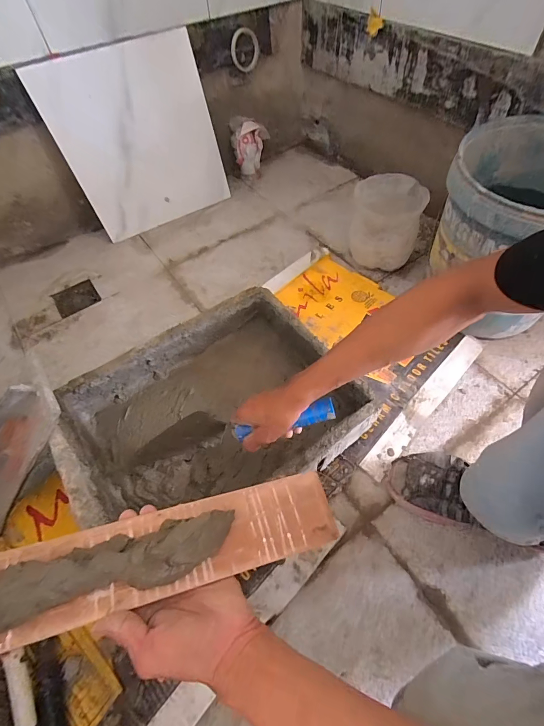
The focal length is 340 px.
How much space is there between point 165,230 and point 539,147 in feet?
3.02

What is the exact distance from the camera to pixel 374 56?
0.88 m

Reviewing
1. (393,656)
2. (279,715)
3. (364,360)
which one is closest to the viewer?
(279,715)

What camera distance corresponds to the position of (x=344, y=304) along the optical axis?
82.0cm

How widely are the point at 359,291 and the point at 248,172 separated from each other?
2.087ft

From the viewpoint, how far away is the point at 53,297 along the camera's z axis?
92.4 cm

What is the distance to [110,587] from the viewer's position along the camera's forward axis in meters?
0.32

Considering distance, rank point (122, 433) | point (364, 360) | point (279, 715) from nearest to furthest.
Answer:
point (279, 715) → point (364, 360) → point (122, 433)

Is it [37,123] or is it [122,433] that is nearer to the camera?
[122,433]

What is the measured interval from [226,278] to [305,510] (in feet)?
2.10

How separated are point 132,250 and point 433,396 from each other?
91.0 centimetres

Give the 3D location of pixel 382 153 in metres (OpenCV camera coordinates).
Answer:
(0.344, -0.648, 1.050)

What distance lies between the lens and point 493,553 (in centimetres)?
51.8

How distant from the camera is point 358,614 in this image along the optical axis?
480 mm

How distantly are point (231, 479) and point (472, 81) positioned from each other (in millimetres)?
939

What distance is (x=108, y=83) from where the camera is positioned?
84.1 centimetres

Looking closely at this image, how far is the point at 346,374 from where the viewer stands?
0.43 meters

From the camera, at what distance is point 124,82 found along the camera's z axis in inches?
33.30

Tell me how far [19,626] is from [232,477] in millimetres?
327

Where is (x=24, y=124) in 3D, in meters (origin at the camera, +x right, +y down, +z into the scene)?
(-0.580, -0.561, 0.829)

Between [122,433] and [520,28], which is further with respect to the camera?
[520,28]

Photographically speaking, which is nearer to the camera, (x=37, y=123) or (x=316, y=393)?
(x=316, y=393)

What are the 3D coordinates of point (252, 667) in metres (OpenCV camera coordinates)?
(-0.015, 0.250, 0.273)
